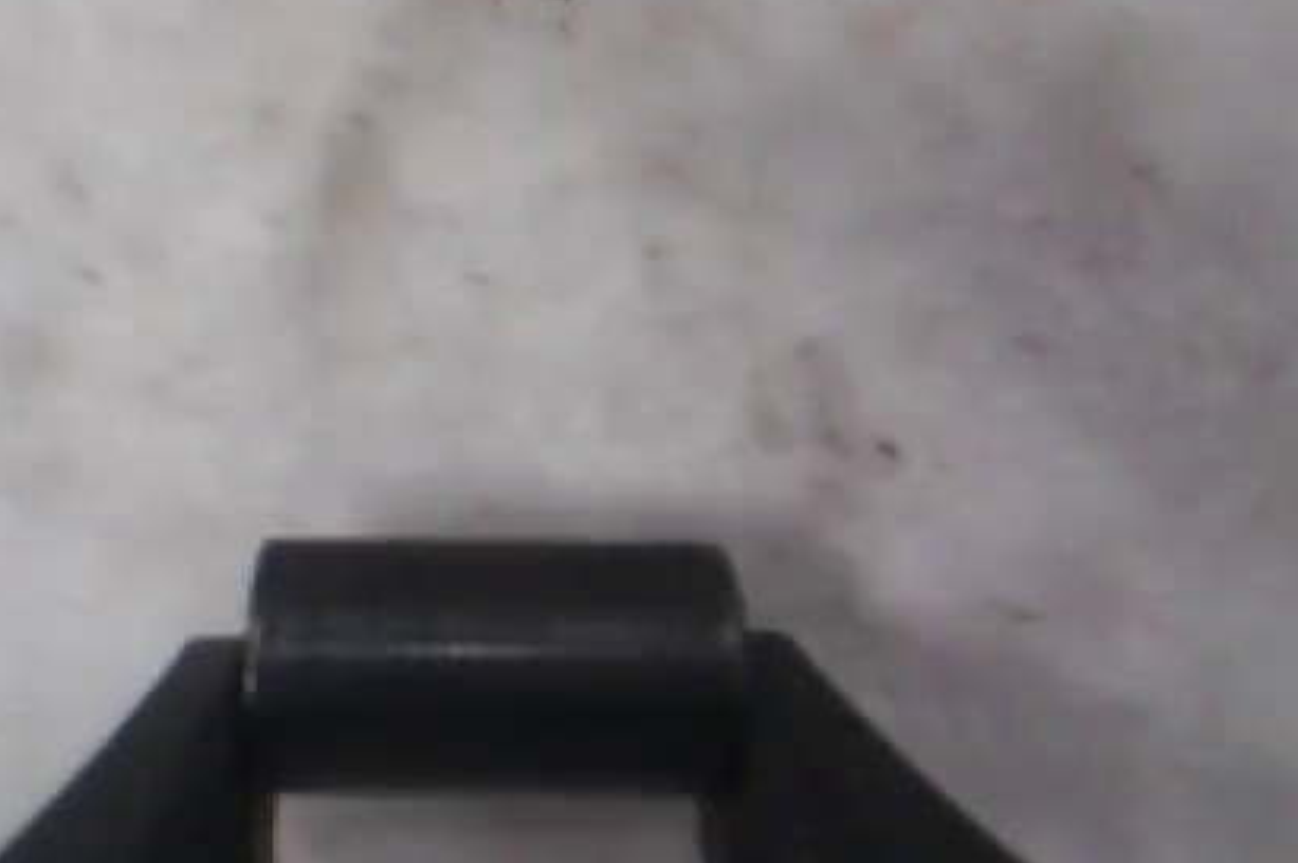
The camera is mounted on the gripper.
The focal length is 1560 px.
the short black sleeve breadth: 0.017 meters.
the short black sleeve length estimate: 0.034 meters.
viewer distance to the short black sleeve: 0.107 meters.
